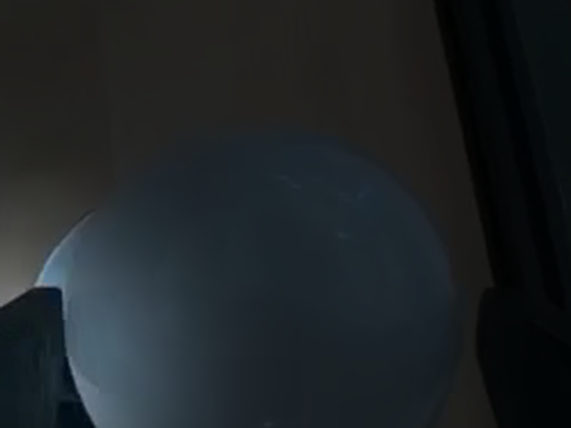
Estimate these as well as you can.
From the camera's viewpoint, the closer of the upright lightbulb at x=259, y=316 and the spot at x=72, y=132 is the upright lightbulb at x=259, y=316.
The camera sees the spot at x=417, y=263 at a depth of 4.5 inches.
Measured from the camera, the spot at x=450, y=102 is 10.6 inches away.
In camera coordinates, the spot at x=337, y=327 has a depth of 4.3 inches.
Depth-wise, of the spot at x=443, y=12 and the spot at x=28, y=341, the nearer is the spot at x=28, y=341.
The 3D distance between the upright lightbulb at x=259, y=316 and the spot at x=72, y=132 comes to 6.0 inches.
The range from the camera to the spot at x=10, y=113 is 9.3 inches.
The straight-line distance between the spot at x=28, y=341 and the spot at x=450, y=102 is 8.2 inches.
